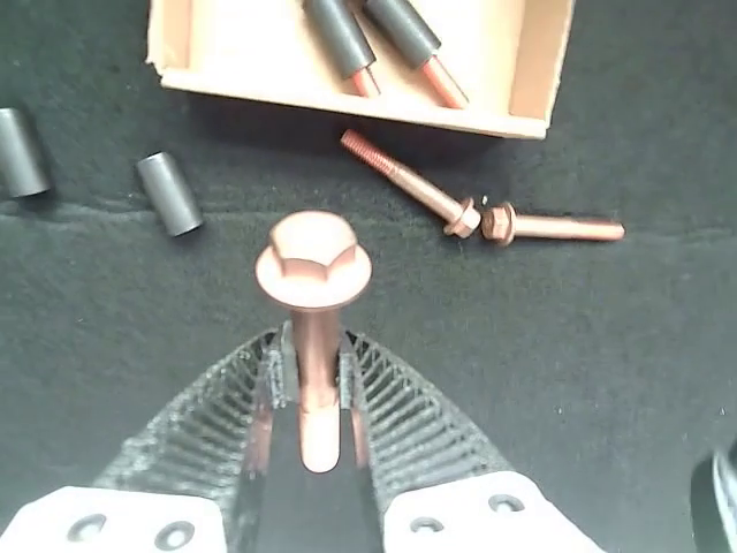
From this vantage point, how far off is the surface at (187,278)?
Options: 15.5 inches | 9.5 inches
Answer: 9.5 inches
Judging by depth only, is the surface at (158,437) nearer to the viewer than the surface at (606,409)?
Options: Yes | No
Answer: Yes
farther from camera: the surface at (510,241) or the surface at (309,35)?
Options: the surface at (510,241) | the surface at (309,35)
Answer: the surface at (510,241)
